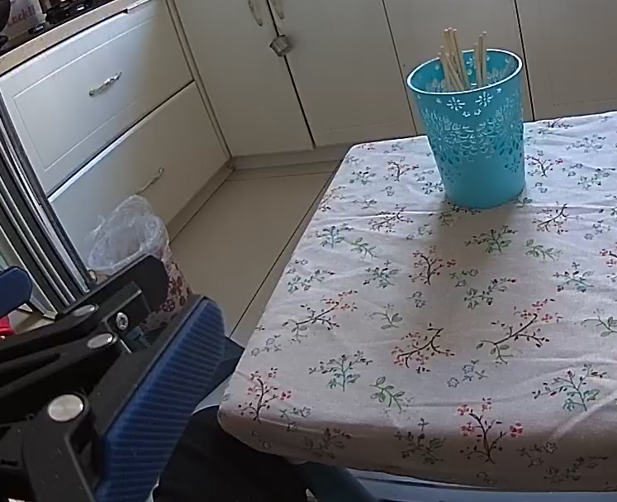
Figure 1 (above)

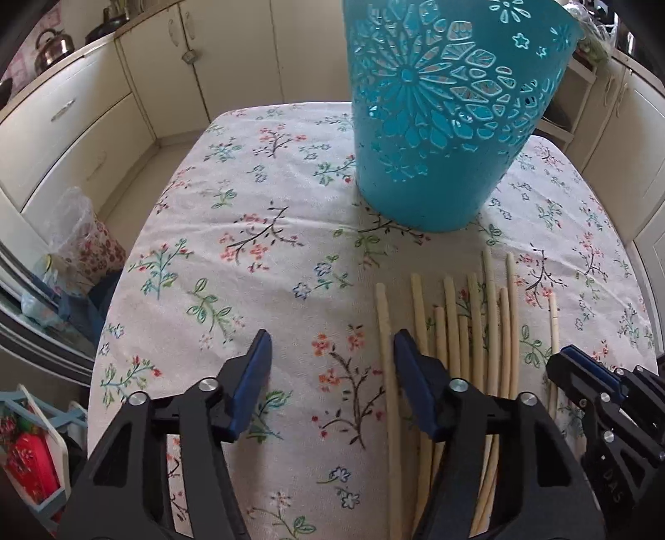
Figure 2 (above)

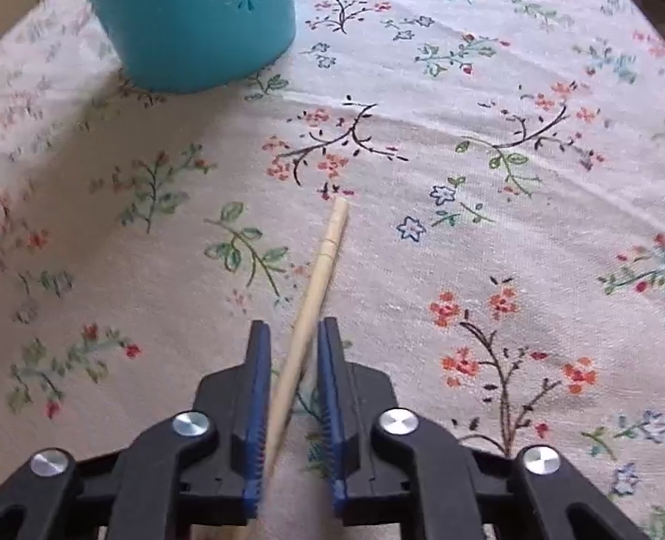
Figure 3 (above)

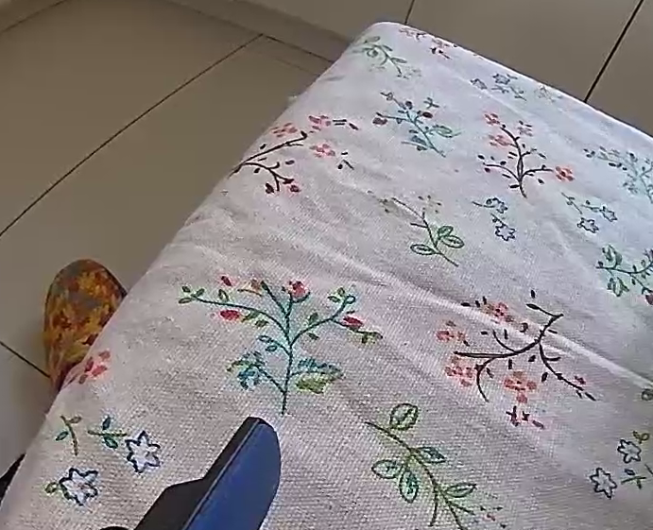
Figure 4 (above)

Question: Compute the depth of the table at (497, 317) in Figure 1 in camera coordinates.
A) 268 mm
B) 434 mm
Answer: B

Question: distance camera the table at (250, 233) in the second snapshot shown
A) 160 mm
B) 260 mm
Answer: A

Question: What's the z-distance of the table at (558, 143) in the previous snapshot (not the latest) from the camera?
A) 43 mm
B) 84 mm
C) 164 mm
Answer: C

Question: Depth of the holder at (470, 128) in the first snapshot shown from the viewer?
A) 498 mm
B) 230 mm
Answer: A

